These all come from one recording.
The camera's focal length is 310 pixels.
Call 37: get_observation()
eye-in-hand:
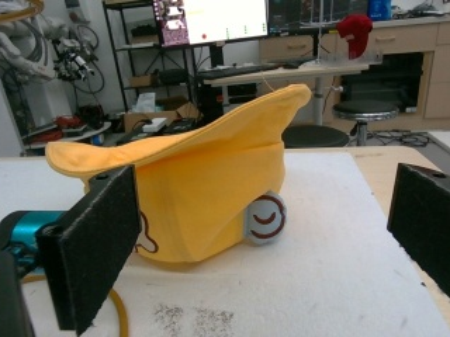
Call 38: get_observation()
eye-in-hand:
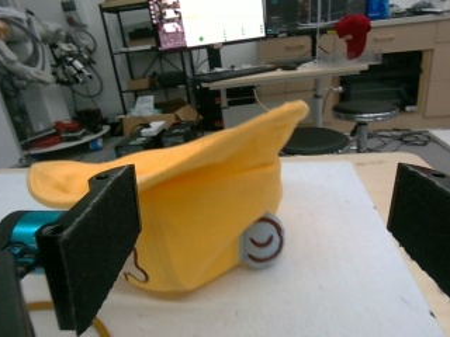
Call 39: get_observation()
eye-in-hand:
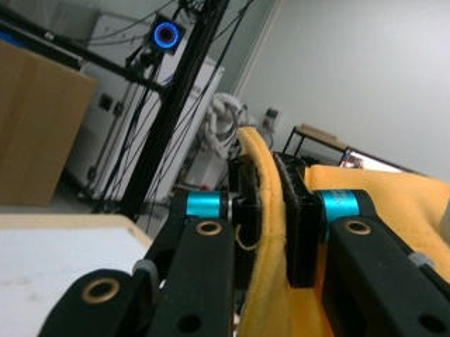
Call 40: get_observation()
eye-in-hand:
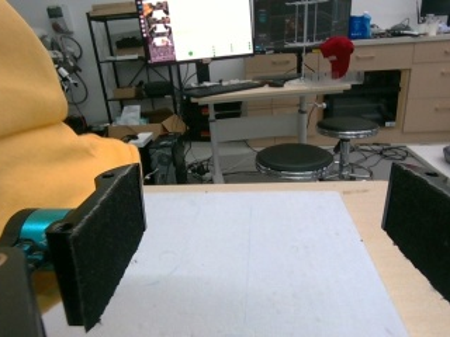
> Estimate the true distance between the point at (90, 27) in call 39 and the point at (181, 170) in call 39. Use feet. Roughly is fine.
around 5 feet
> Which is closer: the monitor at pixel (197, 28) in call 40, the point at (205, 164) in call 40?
the monitor at pixel (197, 28) in call 40
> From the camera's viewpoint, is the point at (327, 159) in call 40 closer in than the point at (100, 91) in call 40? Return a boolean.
true
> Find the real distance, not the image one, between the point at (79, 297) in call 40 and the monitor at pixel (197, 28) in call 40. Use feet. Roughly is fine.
around 6 feet
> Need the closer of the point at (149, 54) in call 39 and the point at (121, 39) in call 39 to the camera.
the point at (149, 54) in call 39
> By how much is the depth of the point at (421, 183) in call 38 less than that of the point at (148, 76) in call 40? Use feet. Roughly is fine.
11 feet
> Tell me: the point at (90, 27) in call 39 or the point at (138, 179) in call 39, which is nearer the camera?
the point at (138, 179) in call 39
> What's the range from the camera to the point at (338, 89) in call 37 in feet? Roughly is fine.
around 8 feet
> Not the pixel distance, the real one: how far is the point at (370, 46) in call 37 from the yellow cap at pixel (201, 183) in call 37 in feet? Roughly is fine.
around 9 feet
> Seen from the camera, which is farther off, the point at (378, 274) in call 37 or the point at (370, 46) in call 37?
the point at (370, 46) in call 37
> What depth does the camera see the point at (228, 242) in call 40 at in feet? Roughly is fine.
around 1 foot
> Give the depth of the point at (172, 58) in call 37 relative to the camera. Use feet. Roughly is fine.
around 11 feet
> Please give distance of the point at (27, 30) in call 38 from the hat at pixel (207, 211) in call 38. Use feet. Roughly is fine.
around 10 feet
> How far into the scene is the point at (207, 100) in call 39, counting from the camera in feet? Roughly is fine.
around 8 feet
